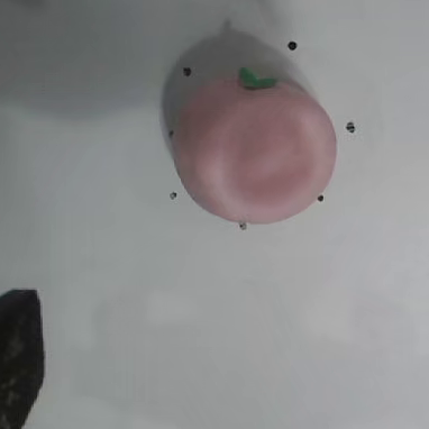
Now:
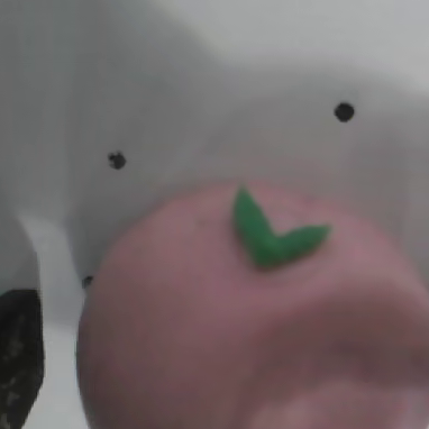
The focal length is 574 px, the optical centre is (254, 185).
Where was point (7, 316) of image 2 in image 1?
on the gripper
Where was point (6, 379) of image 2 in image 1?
on the gripper
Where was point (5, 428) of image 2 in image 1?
on the gripper
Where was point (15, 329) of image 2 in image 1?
on the gripper
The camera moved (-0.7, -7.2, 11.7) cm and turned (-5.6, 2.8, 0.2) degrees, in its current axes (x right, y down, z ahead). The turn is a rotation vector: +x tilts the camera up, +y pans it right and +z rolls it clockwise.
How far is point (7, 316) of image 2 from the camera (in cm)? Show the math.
In image 1: it moves with the camera, so can't triangulate
Estimated depth ≈ 10.4 cm
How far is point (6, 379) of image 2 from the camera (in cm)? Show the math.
In image 1: it moves with the camera, so can't triangulate
Estimated depth ≈ 10.4 cm
